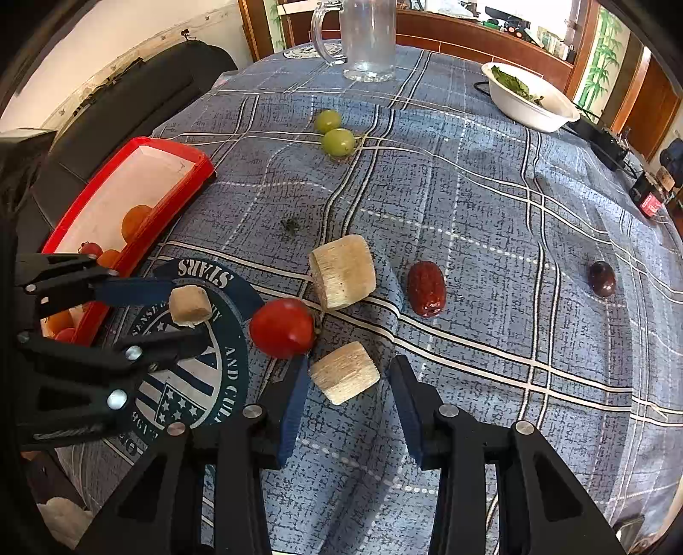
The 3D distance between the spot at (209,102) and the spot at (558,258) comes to 49.7 centimetres.
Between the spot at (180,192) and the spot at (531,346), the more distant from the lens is the spot at (180,192).
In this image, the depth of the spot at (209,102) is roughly 29.4 centimetres.
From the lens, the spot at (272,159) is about 20.2 centimetres away.
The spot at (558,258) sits 15.6 centimetres from the camera.
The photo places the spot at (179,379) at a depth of 13.6 centimetres.
